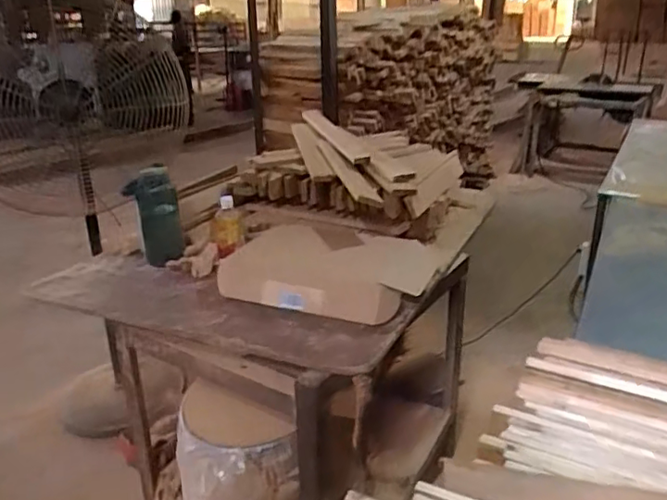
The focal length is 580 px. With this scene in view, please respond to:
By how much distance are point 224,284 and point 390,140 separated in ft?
2.526

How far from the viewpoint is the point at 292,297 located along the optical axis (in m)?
1.263

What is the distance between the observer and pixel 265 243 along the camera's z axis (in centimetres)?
150.1

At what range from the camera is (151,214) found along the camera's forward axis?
4.985ft

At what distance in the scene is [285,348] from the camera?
43.59 inches

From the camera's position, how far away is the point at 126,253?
1.684 m

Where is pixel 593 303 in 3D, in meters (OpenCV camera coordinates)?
(0.601, 0.123, 1.328)

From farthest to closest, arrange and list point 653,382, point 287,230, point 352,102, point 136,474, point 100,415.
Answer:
point 352,102
point 100,415
point 136,474
point 287,230
point 653,382

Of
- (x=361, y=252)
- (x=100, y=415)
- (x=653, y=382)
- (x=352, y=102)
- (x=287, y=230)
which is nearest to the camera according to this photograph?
(x=653, y=382)

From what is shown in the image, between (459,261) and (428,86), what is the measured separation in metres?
1.539

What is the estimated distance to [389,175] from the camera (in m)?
1.468

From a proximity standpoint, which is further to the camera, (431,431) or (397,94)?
(397,94)

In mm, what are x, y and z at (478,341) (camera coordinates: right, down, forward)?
(645, 405, 2570)

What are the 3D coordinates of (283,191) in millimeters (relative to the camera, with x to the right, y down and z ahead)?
(-143, -171, 1676)

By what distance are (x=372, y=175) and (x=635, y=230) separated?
89.0 cm

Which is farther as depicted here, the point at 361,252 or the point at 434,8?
the point at 434,8

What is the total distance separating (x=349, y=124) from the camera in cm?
252.1

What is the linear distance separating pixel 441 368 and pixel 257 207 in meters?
0.861

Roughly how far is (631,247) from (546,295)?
2.926 ft

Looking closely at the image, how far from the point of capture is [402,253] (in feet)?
4.721

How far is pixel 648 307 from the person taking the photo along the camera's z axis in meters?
1.312

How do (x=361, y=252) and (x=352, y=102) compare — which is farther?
(x=352, y=102)

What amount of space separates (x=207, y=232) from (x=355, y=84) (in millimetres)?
1027
